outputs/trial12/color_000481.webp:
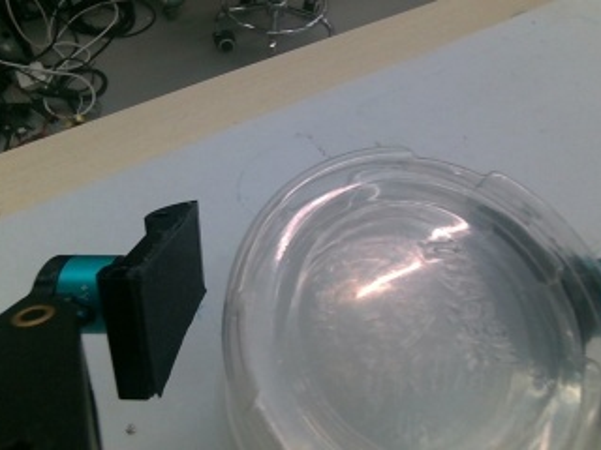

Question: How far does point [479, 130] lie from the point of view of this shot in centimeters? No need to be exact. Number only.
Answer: 32

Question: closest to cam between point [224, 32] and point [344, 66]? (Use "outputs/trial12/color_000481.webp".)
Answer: point [344, 66]

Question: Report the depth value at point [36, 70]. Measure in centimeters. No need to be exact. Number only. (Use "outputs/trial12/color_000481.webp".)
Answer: 110

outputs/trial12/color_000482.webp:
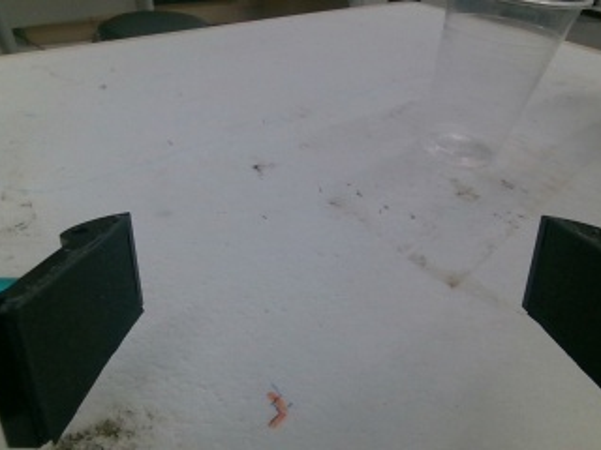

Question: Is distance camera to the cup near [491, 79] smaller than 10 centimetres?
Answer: Nope

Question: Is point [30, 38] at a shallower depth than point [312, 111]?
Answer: Nope

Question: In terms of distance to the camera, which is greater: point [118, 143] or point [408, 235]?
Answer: point [118, 143]

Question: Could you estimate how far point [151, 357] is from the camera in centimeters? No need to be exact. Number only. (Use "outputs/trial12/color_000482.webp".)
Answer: 14

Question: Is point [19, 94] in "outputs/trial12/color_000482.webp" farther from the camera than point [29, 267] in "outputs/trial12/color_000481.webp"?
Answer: Yep

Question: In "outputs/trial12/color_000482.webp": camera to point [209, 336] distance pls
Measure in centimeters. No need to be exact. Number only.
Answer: 14

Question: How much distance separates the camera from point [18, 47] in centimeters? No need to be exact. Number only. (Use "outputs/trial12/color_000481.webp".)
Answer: 110

